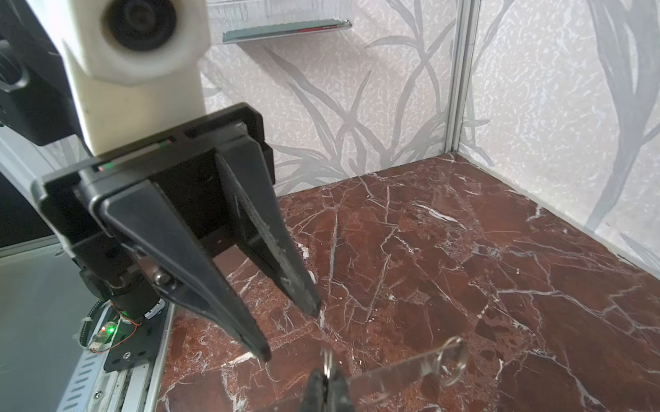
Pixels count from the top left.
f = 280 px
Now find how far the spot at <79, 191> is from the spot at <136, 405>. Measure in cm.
37.0
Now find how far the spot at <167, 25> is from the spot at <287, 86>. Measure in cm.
62.0
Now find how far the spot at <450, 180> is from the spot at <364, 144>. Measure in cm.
24.2
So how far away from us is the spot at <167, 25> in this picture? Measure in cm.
9.0
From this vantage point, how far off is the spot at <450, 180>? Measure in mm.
687
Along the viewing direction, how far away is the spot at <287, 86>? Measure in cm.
67.2
